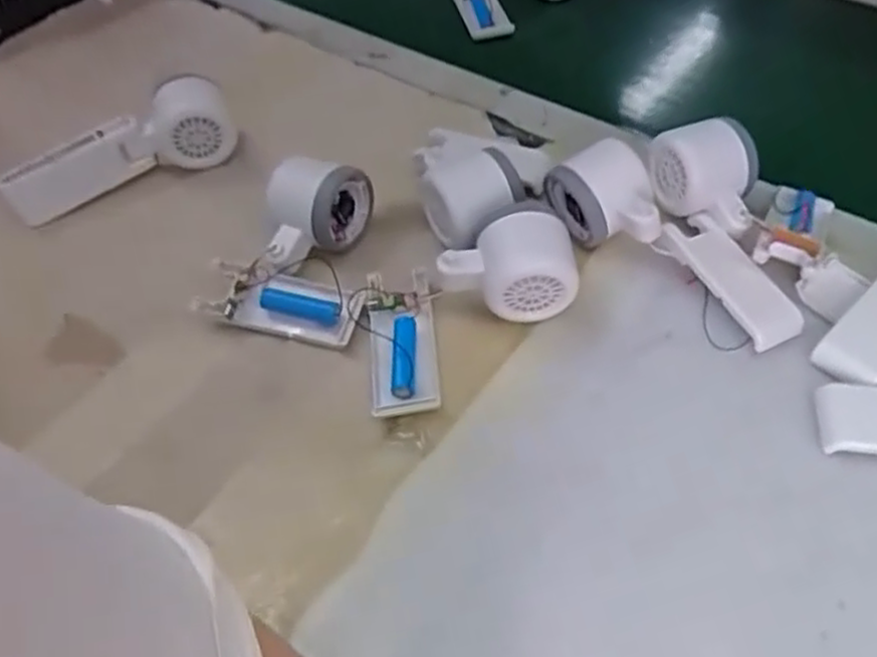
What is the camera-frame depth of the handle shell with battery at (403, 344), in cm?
46.7
